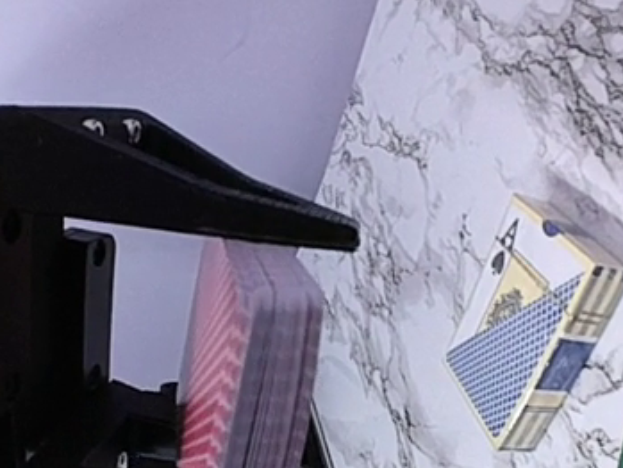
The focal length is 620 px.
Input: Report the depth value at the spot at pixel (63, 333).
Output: 0.16 meters.
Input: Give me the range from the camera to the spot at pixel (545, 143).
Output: 0.27 meters.
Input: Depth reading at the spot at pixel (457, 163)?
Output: 0.35 meters.
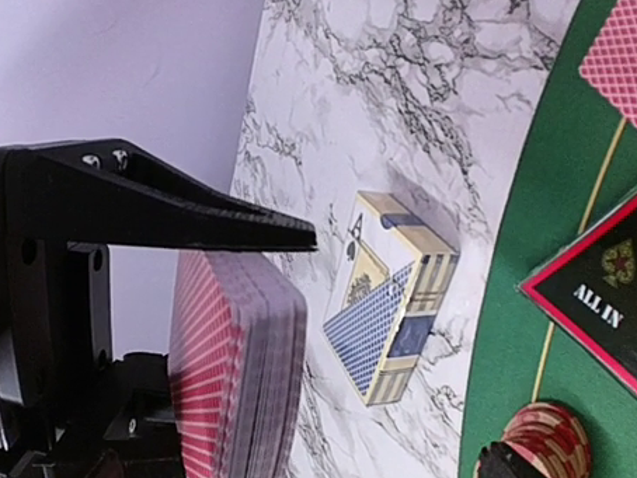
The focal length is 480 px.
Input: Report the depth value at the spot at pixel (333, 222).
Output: 0.32 meters.
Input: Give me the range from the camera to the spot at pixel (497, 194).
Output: 0.18 meters.
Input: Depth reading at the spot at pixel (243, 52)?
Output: 0.52 meters.
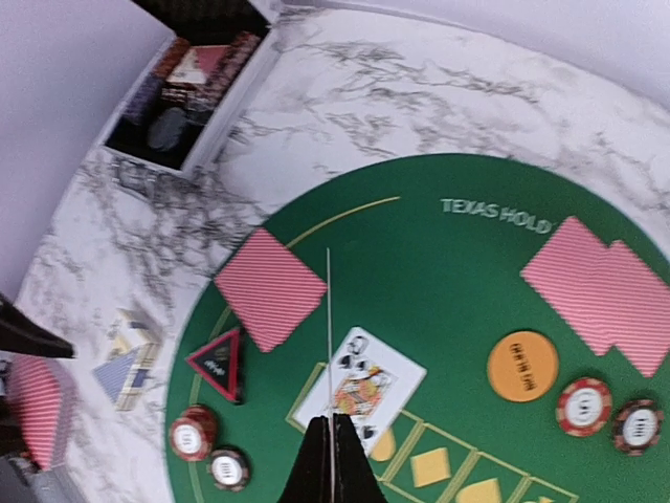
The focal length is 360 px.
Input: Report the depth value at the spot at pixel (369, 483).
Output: 0.06 meters.
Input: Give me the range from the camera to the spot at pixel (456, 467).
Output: 0.21 meters.
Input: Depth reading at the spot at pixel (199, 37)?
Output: 0.44 meters.
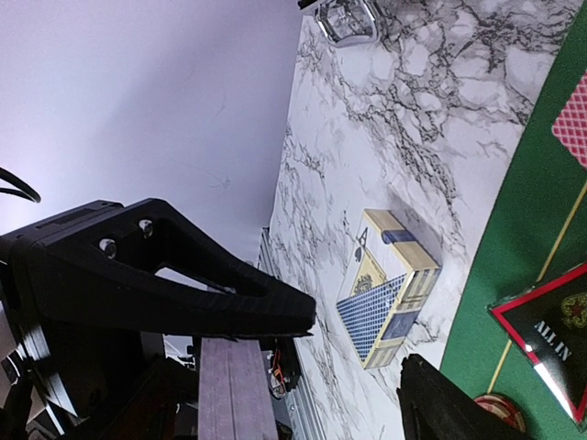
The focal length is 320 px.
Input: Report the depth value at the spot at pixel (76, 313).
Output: 0.07 meters.
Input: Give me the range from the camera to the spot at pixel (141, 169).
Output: 0.51 meters.
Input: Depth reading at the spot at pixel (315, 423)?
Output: 0.33 meters.
